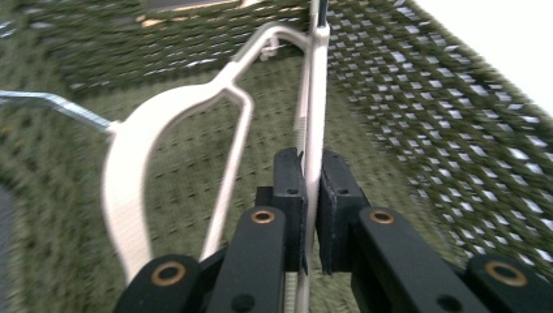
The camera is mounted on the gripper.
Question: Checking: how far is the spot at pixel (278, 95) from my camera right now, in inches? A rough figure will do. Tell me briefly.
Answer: Looking through the camera, the spot at pixel (278, 95) is about 11 in away.

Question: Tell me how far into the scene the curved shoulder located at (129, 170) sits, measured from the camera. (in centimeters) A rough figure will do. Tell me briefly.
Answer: In camera coordinates, the curved shoulder located at (129, 170) has a depth of 14 cm.

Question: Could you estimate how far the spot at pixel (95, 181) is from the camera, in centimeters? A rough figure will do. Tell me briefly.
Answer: The range from the camera to the spot at pixel (95, 181) is 22 cm.

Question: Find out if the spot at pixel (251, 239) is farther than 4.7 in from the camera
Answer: no

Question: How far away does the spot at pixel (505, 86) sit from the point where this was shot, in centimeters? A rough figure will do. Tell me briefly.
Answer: In camera coordinates, the spot at pixel (505, 86) has a depth of 15 cm.

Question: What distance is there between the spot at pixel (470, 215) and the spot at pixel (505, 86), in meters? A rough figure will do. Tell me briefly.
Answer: The distance from the spot at pixel (470, 215) to the spot at pixel (505, 86) is 0.09 m.

